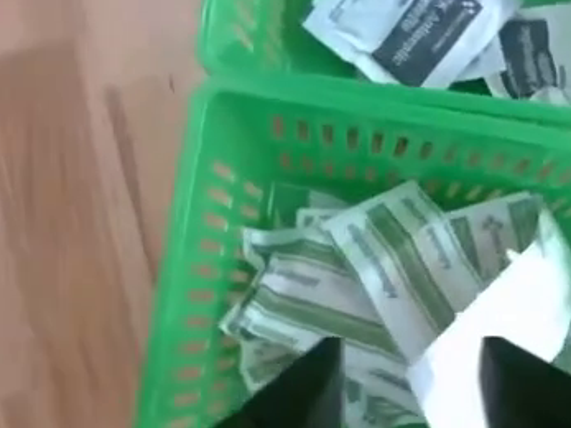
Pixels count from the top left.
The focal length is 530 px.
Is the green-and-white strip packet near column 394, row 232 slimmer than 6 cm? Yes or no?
Yes.
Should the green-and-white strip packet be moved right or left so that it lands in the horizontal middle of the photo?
Left.
